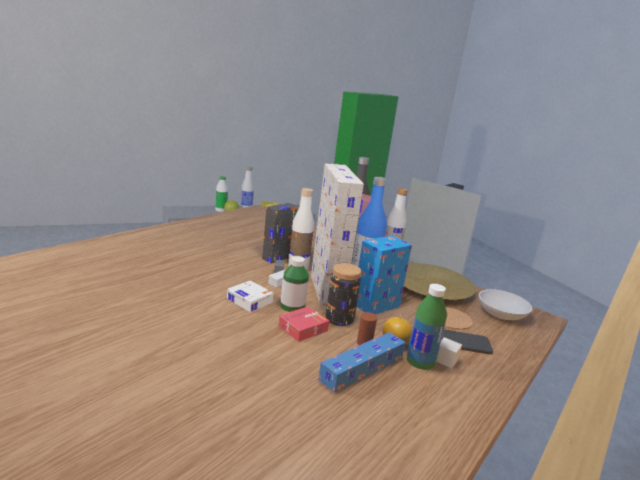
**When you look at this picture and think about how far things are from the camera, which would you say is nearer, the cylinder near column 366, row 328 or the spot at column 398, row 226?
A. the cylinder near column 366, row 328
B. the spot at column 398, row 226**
A.

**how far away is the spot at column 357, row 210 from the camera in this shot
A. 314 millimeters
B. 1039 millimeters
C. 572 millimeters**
B.

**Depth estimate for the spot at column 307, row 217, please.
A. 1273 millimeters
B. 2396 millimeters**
A.

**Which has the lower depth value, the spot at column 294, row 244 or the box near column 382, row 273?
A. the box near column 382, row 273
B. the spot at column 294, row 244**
A.

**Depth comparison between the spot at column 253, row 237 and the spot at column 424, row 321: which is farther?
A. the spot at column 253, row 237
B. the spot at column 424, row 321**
A.

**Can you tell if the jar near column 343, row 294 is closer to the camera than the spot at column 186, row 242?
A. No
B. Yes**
B.

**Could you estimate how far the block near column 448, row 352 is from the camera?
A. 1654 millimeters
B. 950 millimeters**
B.

